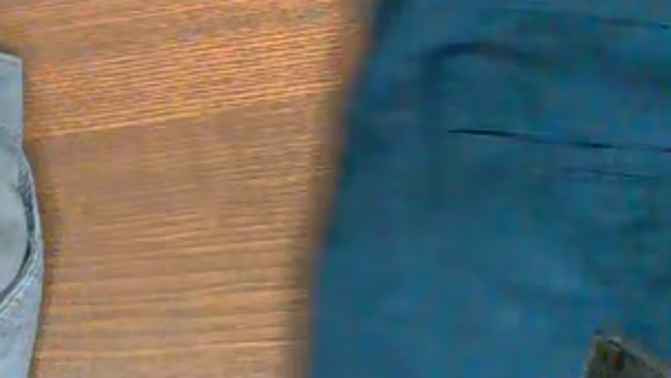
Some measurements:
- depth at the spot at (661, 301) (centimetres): 30.9
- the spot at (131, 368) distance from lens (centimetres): 32.1
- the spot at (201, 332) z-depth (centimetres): 32.0
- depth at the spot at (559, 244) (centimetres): 31.2
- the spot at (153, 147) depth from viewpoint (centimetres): 32.4
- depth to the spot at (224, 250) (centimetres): 32.0
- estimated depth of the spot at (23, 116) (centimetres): 32.7
